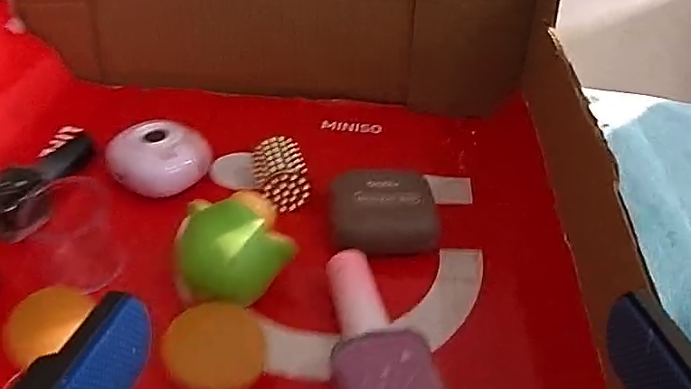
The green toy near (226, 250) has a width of 4.6 cm.
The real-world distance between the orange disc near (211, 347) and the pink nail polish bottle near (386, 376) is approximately 6.0 cm.
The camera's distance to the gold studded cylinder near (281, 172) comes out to 25.6 cm.
